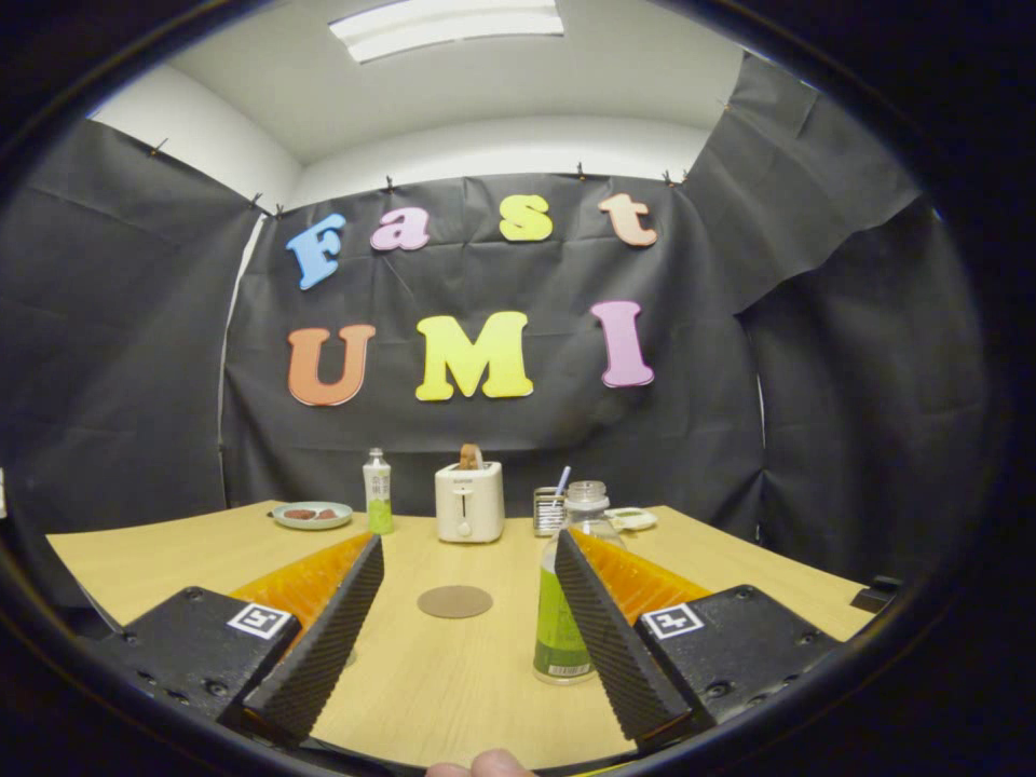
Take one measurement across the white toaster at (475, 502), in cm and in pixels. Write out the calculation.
True span ≈ 13.1 cm
Edges: (436, 504), (503, 501)
Apparent span = √((503 - 436)² + (504 - 501)²) = 67 px
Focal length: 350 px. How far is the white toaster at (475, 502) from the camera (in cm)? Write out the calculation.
Distance from the camera = focal length · true span / apparent span = 350 · 13.1 / 67 = 68.4 cm
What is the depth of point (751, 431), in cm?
75.2
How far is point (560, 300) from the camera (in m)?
1.02
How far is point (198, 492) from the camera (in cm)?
87.0
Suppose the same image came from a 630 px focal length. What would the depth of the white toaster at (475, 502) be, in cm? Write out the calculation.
Distance from the camera = focal length · true span / apparent span = 630 · 13.1 / 67 = 123.2 cm
